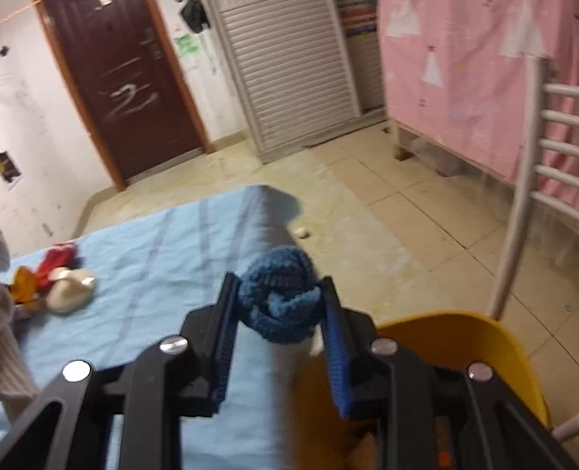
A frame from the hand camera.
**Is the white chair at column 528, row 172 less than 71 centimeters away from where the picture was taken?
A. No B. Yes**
B

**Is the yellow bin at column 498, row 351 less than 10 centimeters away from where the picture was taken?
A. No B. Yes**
A

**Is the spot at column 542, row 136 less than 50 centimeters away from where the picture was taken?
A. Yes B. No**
A

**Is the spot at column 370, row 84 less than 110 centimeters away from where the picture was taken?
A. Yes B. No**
B

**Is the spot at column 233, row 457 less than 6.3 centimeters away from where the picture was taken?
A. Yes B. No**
B

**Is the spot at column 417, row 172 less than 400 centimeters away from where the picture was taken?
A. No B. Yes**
B

